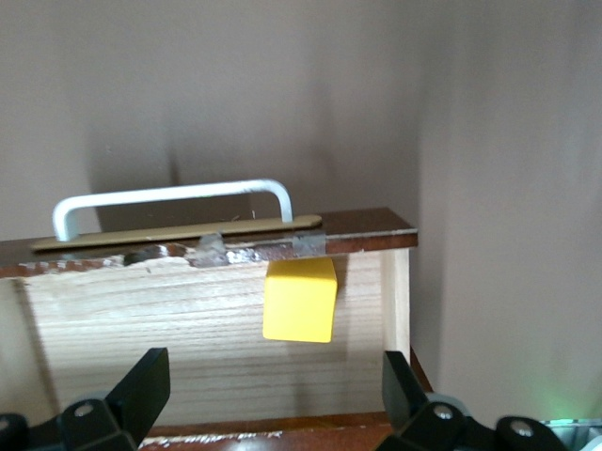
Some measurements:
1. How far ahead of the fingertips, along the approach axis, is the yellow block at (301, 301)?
93 mm more.
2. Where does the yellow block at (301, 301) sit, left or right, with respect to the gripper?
right
